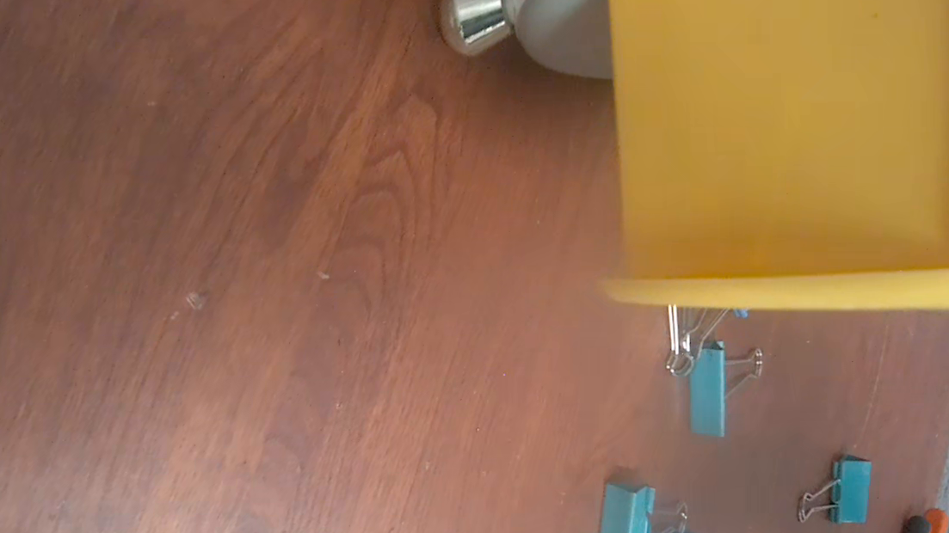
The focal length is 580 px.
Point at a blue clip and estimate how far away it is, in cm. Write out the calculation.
Pixel: (851, 472)
Endpoints: (832, 521), (836, 460)
Apparent size = sqrt((836 - 832)^2 + (521 - 460)^2) = 61 px
Physical size: about 5.0 cm
Distance = focal length * physical size / apparent size = 580 * 5.0 / 61 = 47.5 cm
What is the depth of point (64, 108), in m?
0.162
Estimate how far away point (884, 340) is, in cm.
51.9
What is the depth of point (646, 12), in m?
0.136
